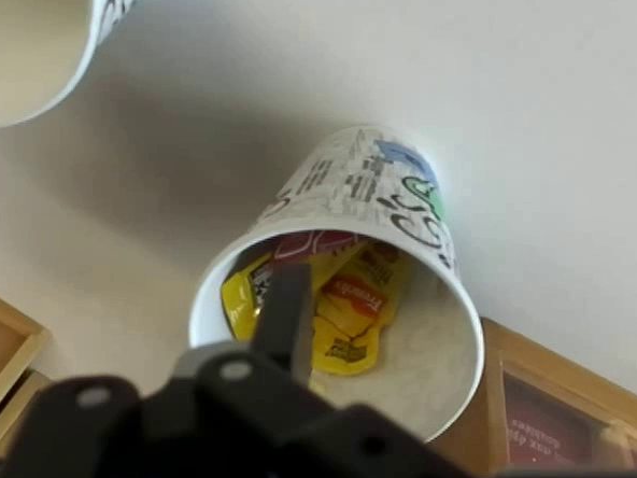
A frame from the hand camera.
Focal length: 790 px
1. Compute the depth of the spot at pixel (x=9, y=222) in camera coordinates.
~0.373m
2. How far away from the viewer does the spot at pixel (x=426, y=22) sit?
~0.298m
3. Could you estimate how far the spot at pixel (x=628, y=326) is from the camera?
~0.350m
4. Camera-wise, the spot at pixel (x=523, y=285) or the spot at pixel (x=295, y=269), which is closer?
the spot at pixel (x=295, y=269)
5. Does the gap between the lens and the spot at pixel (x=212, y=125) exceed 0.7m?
nope
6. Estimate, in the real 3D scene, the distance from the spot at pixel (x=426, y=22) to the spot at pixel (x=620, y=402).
~0.194m
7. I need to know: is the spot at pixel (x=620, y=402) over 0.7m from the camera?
nope
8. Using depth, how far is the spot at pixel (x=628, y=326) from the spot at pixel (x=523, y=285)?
~0.052m
